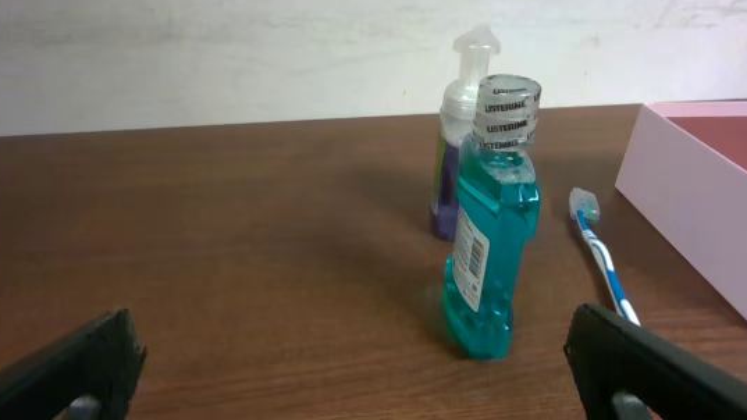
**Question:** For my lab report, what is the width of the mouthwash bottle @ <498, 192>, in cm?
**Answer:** About 4.6 centimeters

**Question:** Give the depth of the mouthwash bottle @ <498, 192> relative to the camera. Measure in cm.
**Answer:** About 24.1 centimeters

